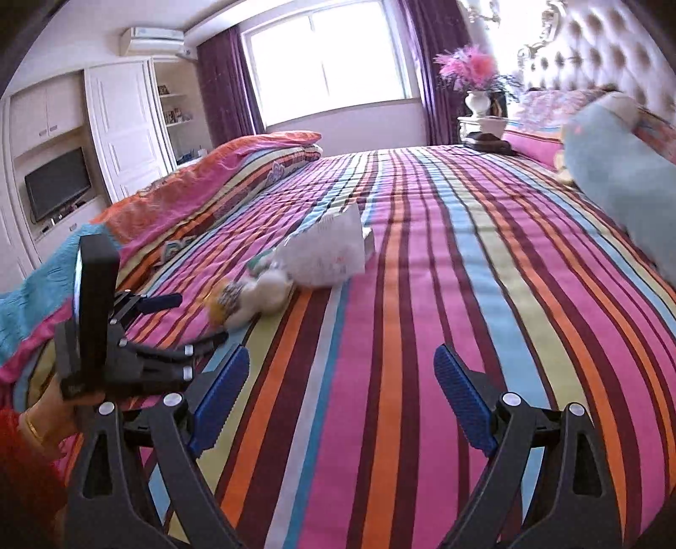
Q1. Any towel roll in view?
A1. nope

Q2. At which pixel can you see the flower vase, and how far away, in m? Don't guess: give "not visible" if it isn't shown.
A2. 478,101, 1.313 m

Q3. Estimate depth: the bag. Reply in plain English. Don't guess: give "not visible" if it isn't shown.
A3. That's 0.289 m.

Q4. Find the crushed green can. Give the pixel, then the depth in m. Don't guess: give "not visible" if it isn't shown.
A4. not visible

